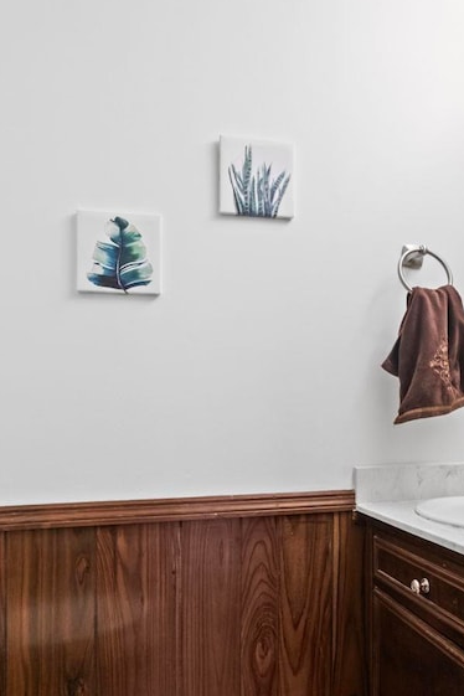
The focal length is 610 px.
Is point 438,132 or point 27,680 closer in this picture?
point 27,680

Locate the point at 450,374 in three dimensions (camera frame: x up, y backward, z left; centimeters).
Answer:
(-7, -160, -58)

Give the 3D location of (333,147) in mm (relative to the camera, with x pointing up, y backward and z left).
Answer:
(554, -1749, -285)

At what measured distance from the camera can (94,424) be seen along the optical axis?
1553 mm

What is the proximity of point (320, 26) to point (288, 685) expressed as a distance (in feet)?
5.94

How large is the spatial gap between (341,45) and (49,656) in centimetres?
179

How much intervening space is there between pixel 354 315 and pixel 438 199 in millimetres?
443

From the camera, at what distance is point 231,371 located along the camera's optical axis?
1.63 metres

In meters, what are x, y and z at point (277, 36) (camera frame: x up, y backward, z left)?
(0.84, -1.74, -0.13)

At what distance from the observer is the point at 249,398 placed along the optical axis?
164cm

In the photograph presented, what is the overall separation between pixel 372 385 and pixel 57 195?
964mm

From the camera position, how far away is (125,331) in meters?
1.59

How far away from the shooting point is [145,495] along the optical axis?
61.5 inches

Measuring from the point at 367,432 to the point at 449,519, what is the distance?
0.39 m

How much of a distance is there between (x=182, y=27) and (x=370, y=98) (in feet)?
1.77

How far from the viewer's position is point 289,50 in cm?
174

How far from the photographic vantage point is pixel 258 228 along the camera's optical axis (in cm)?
168

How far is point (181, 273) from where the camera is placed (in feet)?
5.34

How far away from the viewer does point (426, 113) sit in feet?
5.96
